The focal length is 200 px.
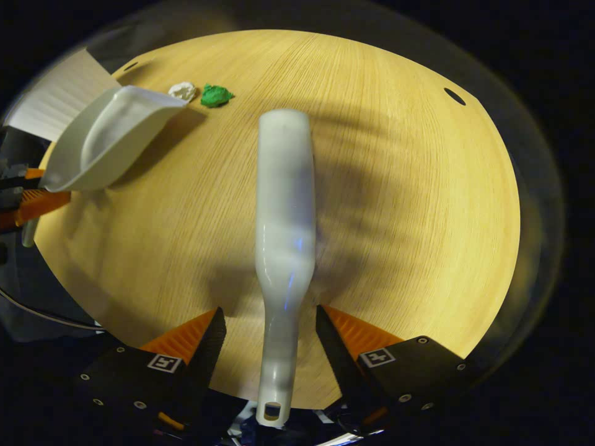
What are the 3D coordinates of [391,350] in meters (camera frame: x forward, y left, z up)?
(0.068, -0.049, -0.067)

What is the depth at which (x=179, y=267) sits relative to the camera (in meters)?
0.13

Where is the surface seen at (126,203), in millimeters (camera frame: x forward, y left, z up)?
(136, 160, 23)

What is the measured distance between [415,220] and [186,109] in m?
0.24

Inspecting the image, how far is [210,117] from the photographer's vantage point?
0.466ft

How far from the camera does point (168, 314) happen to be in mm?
131

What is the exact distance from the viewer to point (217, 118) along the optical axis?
5.58 inches

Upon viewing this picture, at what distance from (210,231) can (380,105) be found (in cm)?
19.8

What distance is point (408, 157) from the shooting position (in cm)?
14.1

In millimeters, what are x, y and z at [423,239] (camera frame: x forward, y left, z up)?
(142, -107, -14)

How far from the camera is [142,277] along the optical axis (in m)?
0.13

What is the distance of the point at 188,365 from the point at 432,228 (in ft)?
0.64

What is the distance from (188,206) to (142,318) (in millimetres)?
140

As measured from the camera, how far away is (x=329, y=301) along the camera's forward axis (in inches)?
5.43

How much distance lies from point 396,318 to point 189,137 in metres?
0.25

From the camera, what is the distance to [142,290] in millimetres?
132

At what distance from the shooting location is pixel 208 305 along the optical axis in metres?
0.13

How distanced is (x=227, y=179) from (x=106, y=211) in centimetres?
14.6
